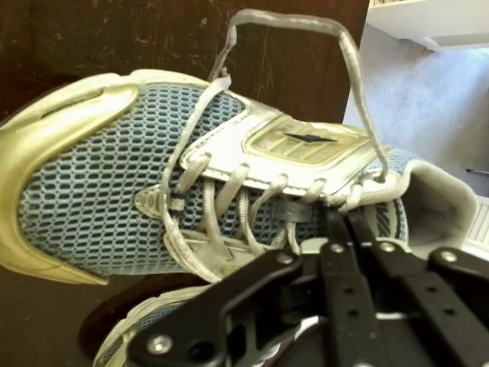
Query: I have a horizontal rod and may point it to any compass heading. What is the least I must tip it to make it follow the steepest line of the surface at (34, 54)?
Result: 0°.
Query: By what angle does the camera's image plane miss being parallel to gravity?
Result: 56°.
